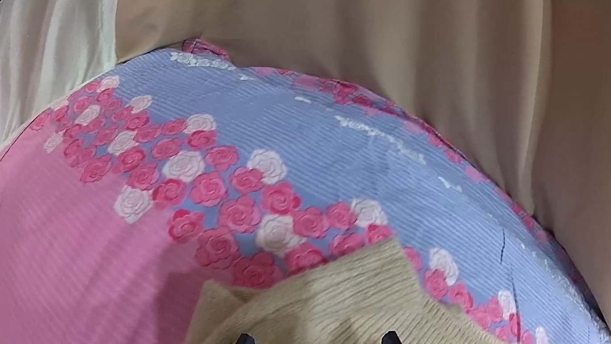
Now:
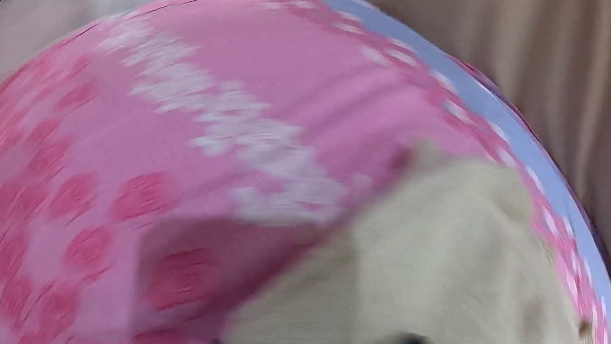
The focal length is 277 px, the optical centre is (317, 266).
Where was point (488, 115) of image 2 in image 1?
[353, 183]
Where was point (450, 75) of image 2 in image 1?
[286, 135]
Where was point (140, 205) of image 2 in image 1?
out of view
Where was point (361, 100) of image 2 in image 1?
out of view
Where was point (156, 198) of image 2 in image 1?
out of view
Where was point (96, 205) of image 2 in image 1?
out of view
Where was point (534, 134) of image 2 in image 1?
[452, 146]
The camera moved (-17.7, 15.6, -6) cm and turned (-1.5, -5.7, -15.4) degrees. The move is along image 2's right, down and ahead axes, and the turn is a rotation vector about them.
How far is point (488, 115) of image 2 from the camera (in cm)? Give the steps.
Match in image 1: (353, 183)
Lens distortion: too large to triangulate
Estimated depth ≈ 31.3 cm
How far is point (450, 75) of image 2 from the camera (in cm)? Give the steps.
Match in image 1: (286, 135)
Lens distortion: too large to triangulate
Estimated depth ≈ 32.0 cm
